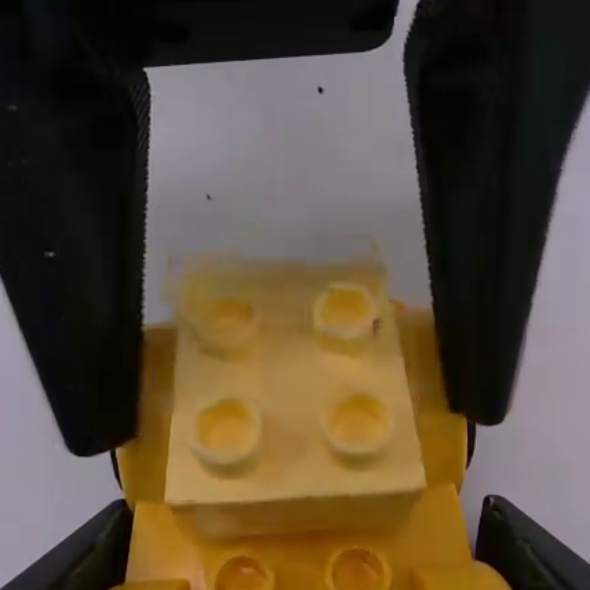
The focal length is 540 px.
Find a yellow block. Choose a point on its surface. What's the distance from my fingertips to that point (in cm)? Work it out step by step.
Where the fingertips would meet: pixel (311, 529), depth ≈ 9.5 cm
Yellow block: pixel (335, 456), depth ≈ 7.2 cm
Ahead = object depth − fingertip depth = 7.2 − 9.5 = -2.3 cm
Right of the fingertips ≈ 0.3 cm
Down from the fingertips ≈ -1.8 cm
Distance = √(ahead² + right² + down²) = √((-2.3)² + 0.3² + (-1.8)²) = 2.9 cm
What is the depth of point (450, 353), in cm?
8.1
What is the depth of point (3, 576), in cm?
9.8
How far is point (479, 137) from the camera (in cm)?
6.4
